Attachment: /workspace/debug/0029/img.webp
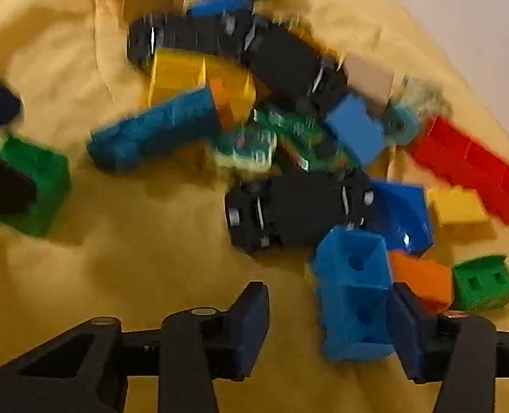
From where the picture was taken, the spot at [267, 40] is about 0.20 m away.
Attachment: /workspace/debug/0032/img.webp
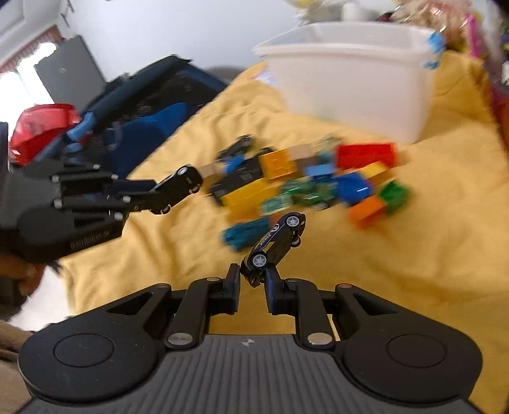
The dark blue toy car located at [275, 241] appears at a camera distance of 0.14 m.
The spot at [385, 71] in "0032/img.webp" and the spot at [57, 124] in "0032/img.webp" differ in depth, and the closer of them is the spot at [385, 71] in "0032/img.webp".
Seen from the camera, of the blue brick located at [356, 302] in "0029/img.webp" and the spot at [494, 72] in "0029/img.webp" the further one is the spot at [494, 72] in "0029/img.webp".
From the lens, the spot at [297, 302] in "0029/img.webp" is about 0.18 m away.
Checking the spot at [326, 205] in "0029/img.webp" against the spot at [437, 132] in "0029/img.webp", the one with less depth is the spot at [326, 205] in "0029/img.webp".
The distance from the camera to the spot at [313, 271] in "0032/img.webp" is 0.20 m.
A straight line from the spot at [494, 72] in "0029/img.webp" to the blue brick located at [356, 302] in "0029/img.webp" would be 0.21 m long.
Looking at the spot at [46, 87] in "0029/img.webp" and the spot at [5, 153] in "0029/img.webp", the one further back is the spot at [46, 87] in "0029/img.webp".
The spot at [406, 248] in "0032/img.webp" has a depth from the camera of 0.18 m.
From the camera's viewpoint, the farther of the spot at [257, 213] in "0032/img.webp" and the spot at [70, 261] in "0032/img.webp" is the spot at [70, 261] in "0032/img.webp".
